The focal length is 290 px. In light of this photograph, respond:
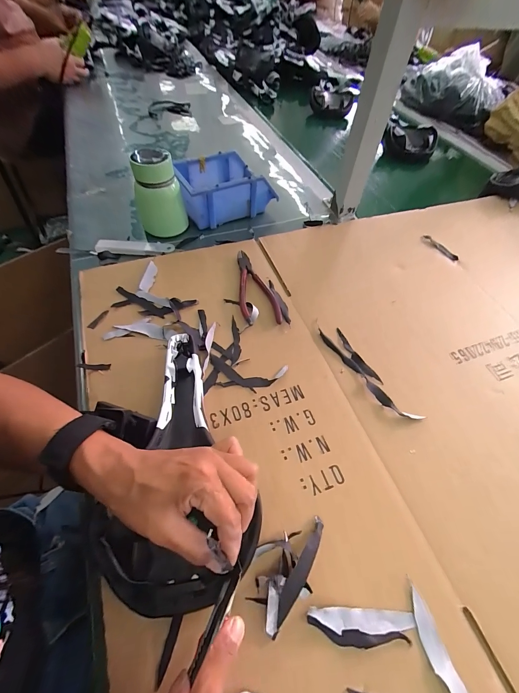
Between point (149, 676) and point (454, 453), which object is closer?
point (149, 676)

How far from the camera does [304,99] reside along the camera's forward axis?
3.873ft

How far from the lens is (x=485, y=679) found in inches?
8.71

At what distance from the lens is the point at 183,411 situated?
31.2cm

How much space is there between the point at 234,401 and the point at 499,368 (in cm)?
37.0

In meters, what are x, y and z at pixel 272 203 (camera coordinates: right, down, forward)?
(0.027, -0.289, 0.587)

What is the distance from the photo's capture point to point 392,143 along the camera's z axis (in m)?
0.791

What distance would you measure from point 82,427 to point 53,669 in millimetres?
247

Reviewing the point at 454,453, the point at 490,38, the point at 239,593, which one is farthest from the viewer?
the point at 490,38

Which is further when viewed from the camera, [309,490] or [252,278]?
[252,278]

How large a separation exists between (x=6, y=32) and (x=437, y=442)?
59.84 inches

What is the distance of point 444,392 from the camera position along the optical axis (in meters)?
0.369

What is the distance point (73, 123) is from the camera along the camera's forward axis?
86.4 cm

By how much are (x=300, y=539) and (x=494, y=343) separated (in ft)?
1.283

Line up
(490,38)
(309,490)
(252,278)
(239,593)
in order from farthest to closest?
(490,38), (252,278), (309,490), (239,593)

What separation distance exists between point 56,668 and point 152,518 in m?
0.239

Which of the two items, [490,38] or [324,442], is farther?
[490,38]

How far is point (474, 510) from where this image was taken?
294 mm

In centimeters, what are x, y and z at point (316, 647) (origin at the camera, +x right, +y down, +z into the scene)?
(4.7, 24.7, 22.8)

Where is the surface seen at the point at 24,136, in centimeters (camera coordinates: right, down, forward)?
(-82.1, -73.4, 104.0)

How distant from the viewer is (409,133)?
0.826 m

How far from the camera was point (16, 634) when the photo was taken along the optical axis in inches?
10.59

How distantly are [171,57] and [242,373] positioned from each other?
1.282m
